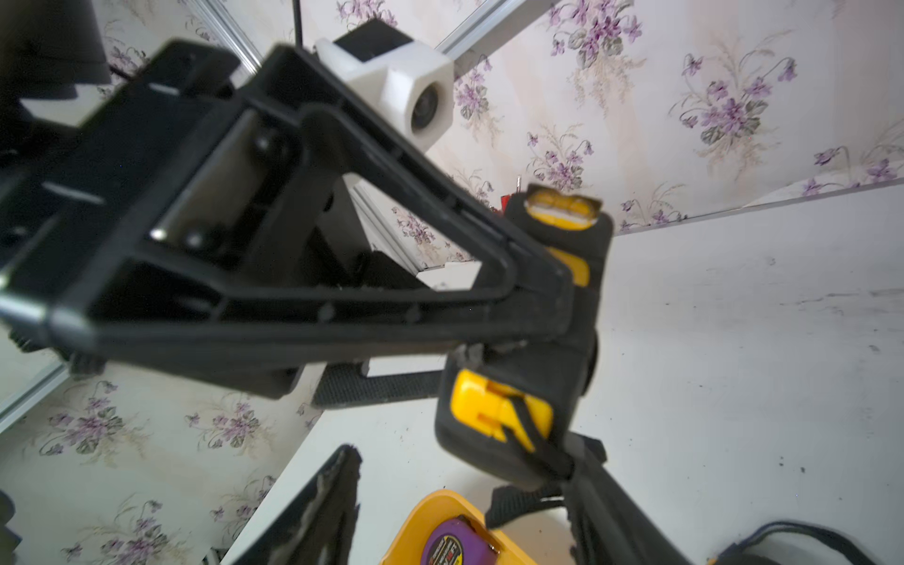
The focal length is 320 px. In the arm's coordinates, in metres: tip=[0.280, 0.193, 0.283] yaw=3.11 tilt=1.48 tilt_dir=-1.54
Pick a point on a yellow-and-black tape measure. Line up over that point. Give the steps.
Yellow-and-black tape measure: pixel (512, 426)
Where the gripper would land: (457, 461)
Gap right in the image ≈ 0.027 m
Gap up in the image ≈ -0.010 m, after correcting for the viewing angle (in raw pixels, the point is above the landing spot)
Image right, in the arm's axes = (cos(yaw), sin(yaw)) = (cos(3.11), sin(3.11)) = (-1.000, 0.032)
Image up, in the arm's axes = (-sin(yaw), cos(yaw)) = (-0.032, -1.000)
Move = gap right × image right + gap up × image up = 0.027 × (-1.000, 0.032) + (-0.010) × (-0.032, -1.000) = (-0.027, 0.011) m
Target = tip + move = (0.280, 0.193) + (-0.027, 0.011) = (0.253, 0.204) m
Distance to move = √((-0.027)² + 0.011²) = 0.029 m
Lined up already (within 0.02 m)? 0.029 ≥ 0.02, so no
